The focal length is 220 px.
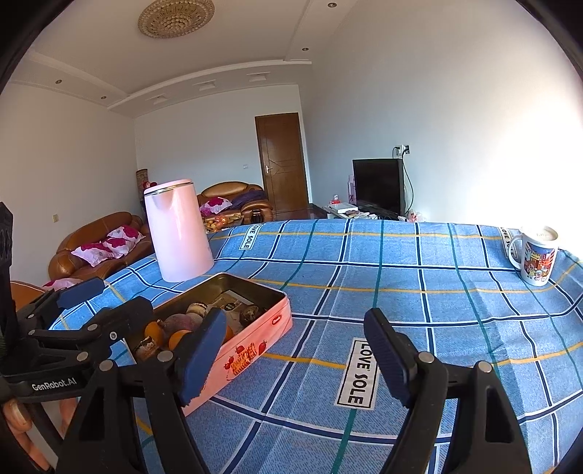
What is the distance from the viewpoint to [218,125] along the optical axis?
145.72 inches

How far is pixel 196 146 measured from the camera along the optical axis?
372.5 centimetres

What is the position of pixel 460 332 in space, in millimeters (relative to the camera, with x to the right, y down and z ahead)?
(208, 101, 209)

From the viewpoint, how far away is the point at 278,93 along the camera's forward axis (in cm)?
372.1

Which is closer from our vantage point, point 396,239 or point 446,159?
point 396,239

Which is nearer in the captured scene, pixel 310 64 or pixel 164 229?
pixel 164 229

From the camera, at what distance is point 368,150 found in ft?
6.74

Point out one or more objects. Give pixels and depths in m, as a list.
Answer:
- tin (251, 356): 0.231 m

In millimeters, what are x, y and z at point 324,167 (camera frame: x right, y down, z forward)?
(502, -1380, 3517)

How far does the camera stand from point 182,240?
436mm

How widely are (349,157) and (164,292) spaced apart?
8.654 feet

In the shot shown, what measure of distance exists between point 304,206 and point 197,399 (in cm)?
467.1

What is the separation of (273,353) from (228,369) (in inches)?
2.37

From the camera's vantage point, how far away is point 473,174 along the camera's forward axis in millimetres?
934

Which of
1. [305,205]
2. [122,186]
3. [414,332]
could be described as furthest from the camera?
[305,205]

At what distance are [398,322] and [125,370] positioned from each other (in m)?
0.29

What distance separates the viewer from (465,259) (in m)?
0.35

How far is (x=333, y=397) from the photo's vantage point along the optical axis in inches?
6.96
